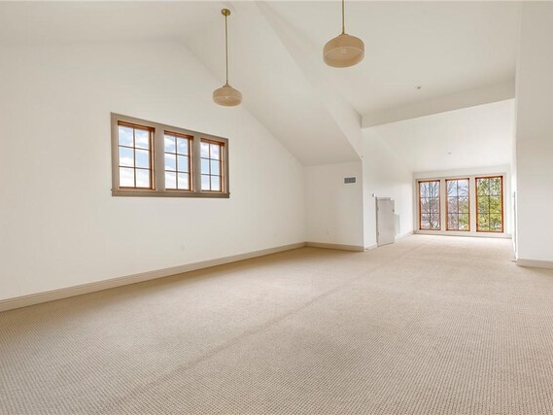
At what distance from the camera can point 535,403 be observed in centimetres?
170

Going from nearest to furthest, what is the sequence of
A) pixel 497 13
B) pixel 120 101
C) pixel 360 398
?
pixel 360 398 → pixel 497 13 → pixel 120 101

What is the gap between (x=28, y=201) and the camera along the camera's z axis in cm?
385

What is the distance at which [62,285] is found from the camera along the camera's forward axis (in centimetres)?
411

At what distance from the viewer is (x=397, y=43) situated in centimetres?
457

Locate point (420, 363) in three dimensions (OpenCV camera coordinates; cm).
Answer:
(108, 118, 218)

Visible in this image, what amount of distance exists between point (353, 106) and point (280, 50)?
252cm

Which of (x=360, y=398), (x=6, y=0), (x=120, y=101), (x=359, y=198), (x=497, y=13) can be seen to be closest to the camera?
(x=360, y=398)

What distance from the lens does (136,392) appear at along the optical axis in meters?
1.99

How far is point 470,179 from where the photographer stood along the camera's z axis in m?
10.4

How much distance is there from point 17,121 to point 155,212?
212cm

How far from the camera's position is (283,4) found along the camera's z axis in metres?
4.25

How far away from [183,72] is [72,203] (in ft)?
9.84

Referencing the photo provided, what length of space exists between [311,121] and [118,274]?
4674 mm

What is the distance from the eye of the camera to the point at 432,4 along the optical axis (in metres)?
3.77

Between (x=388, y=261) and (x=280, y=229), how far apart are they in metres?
2.82

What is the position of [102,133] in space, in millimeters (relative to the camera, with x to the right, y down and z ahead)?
(-2579, -1099, 4509)

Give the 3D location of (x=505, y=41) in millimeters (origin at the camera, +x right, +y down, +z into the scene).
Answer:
(3376, -2442, 4199)

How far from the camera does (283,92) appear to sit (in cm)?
590

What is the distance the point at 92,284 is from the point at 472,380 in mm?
4644

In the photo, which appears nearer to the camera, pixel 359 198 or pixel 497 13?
pixel 497 13

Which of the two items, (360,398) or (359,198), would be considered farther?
(359,198)

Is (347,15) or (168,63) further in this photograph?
(168,63)
